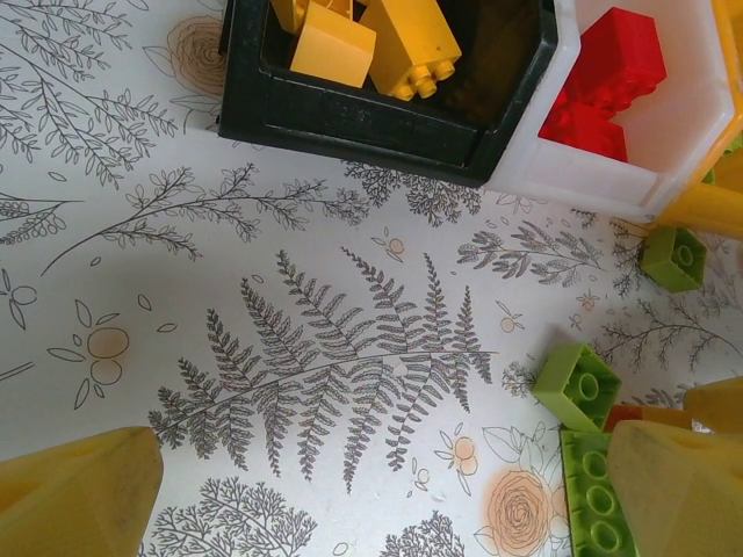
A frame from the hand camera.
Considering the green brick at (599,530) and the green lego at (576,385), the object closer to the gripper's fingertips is the green lego.
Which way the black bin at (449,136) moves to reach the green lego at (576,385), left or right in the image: right.
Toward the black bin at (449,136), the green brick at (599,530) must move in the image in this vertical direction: up.
